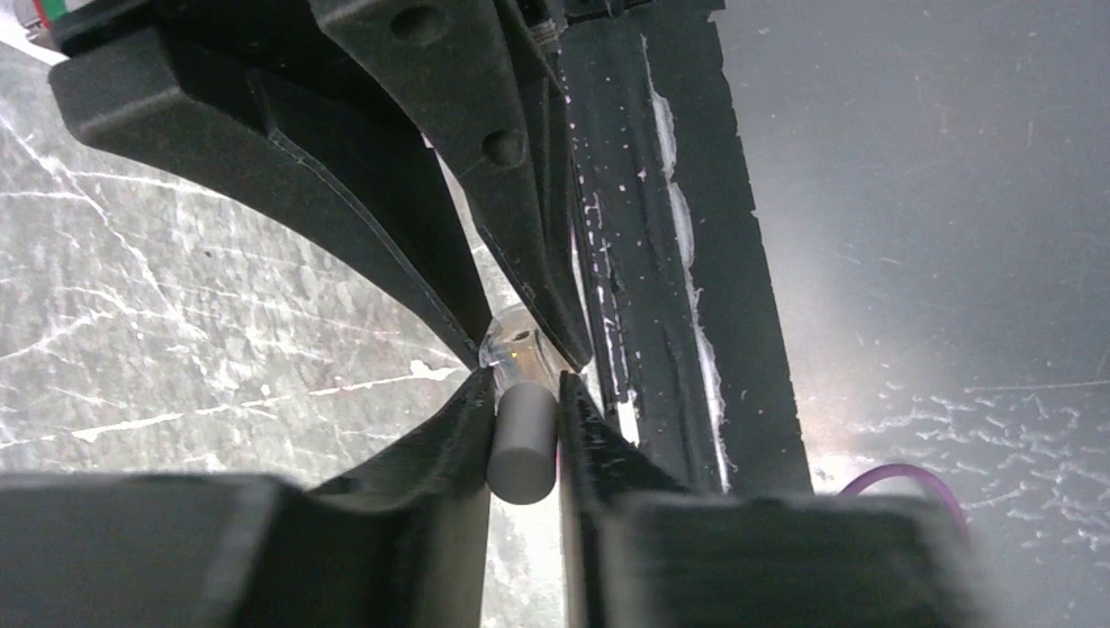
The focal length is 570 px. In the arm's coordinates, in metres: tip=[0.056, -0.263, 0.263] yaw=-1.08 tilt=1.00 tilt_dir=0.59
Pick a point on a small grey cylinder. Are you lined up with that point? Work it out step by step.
Small grey cylinder: pixel (521, 457)
Going straight down, the gripper lands at: (530, 383)
Offset right in the picture ~ 0.004 m
Offset up in the picture ~ -0.016 m
Picture right, in the arm's axes = (cos(yaw), sin(yaw)) = (cos(-1.08), sin(-1.08)) = (0.471, -0.882)
Picture up, in the arm's axes = (-sin(yaw), cos(yaw)) = (0.882, 0.471)
Move = offset right * picture right + offset up * picture up = 0.004 * (0.471, -0.882) + (-0.016) * (0.882, 0.471) = (-0.012, -0.011) m
New position = tip + move = (0.056, -0.263) + (-0.012, -0.011) = (0.044, -0.274) m
Distance to move = sqrt((-0.012)**2 + (-0.011)**2) = 0.016 m
Lined up (within 0.02 m)? 0.016 < 0.02, so yes
